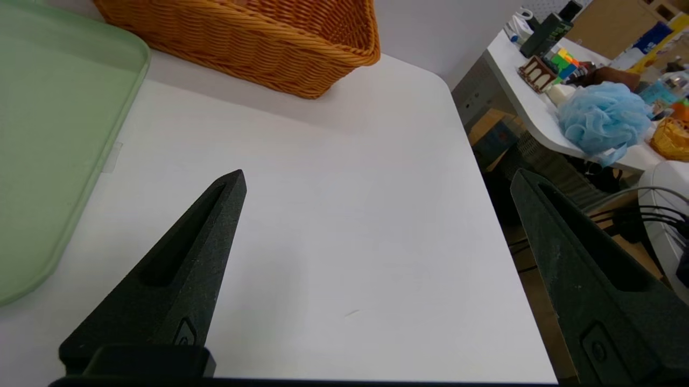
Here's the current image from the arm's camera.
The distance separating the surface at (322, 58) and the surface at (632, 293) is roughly twelve inches.
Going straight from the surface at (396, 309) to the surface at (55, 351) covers nine inches.
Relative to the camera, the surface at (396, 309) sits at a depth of eleven inches.
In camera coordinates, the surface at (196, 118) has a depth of thirteen inches.
